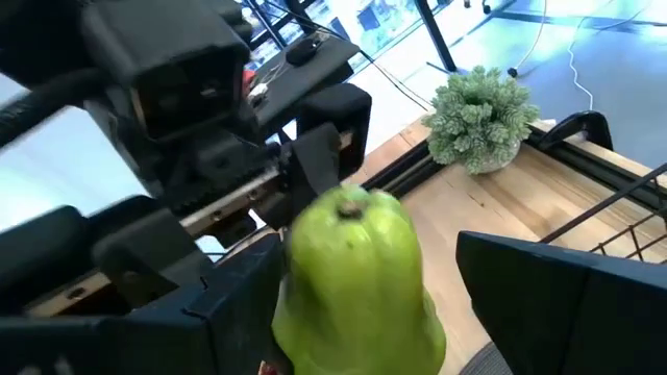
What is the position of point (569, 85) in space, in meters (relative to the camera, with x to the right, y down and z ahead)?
(1.202, -0.535, 1.754)

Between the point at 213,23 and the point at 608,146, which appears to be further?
the point at 608,146

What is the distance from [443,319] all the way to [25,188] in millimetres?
3235

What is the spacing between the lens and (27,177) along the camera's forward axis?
8.145 ft

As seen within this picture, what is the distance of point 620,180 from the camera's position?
37.8 centimetres

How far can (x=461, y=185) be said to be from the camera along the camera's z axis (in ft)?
1.721

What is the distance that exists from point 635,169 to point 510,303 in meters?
0.434

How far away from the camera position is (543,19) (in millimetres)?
2332

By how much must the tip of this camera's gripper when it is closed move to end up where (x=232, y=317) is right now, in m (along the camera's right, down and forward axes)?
(-0.032, 0.007, -0.042)

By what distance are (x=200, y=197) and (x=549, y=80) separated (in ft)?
7.219

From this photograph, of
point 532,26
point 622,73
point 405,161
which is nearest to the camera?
point 405,161

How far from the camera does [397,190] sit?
1.909 ft

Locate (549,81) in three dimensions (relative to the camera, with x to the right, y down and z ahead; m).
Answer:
(1.167, -0.592, 1.865)

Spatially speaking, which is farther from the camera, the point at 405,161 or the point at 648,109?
the point at 648,109

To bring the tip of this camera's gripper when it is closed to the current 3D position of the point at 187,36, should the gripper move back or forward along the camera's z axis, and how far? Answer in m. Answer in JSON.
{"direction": "forward", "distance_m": 0.024}

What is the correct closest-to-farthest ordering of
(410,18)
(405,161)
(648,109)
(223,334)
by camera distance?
(223,334) < (405,161) < (648,109) < (410,18)

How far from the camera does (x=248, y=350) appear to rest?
7.5 cm

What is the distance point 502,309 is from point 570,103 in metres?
1.985

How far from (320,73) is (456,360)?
2.382 feet

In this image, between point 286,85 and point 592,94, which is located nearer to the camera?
point 286,85

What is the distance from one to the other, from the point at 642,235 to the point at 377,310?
36.2 cm

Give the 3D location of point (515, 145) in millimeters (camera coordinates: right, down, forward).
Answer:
(236, -58, 454)

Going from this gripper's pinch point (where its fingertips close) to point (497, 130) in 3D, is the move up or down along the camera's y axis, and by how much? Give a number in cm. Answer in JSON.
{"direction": "up", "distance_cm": 8.9}

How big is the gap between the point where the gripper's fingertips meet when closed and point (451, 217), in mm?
413

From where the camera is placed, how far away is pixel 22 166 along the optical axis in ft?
8.045

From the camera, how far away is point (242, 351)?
0.072m

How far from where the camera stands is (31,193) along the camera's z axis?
8.251ft
